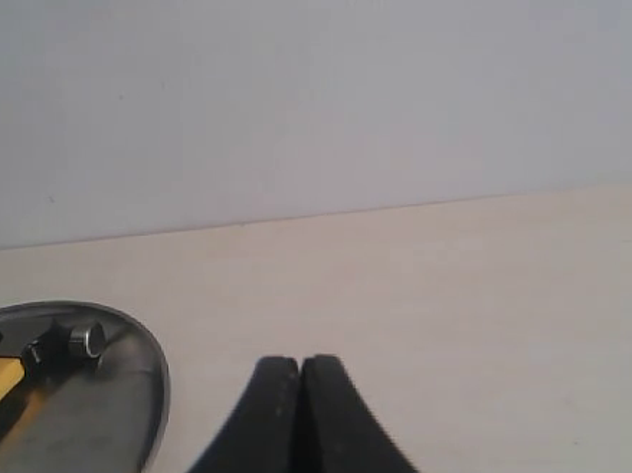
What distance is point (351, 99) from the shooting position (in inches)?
20.38

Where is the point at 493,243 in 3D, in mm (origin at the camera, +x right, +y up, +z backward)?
(125, -5, -507)

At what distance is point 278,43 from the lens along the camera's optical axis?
49.8 cm

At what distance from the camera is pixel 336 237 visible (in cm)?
55.4

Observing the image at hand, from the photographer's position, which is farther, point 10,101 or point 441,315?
point 10,101

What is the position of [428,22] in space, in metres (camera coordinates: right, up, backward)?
(0.075, 0.144, -0.475)

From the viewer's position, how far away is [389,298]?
48.0 centimetres

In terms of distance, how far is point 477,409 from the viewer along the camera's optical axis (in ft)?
1.280

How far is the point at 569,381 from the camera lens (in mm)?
393

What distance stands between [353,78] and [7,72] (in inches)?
10.59

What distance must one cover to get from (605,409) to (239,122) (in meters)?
0.319

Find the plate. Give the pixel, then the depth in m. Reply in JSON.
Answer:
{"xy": [118, 434], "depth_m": 0.424}

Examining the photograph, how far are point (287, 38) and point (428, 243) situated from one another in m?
0.180

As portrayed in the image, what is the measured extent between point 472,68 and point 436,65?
0.081ft

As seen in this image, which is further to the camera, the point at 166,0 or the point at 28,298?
the point at 28,298

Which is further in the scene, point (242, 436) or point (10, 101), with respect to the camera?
point (10, 101)

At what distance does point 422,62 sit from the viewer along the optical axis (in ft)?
1.619

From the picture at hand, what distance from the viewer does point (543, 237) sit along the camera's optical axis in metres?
0.502
